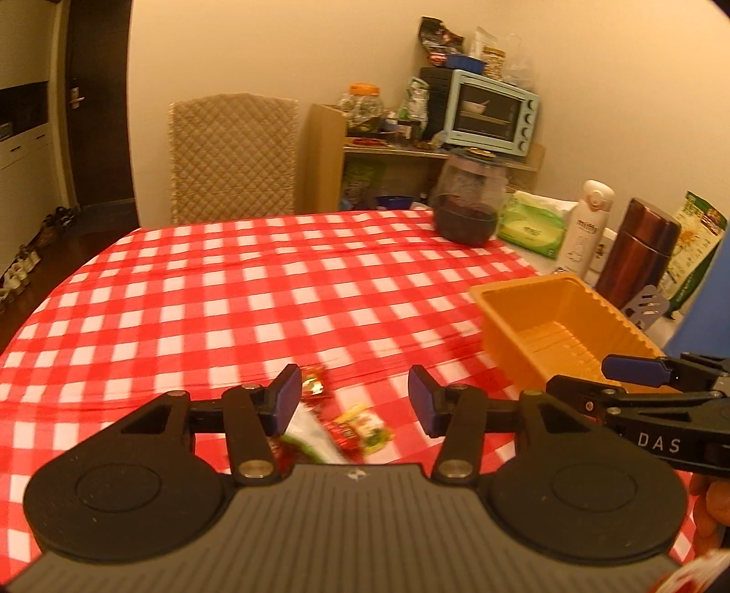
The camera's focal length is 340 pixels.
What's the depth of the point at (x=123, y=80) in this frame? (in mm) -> 1850
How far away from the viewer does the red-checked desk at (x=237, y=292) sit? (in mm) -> 402
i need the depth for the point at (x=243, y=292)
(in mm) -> 404
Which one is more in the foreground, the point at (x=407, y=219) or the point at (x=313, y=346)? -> point at (x=313, y=346)
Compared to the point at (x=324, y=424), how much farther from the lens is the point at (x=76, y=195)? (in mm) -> 1944
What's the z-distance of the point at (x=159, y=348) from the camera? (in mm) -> 309
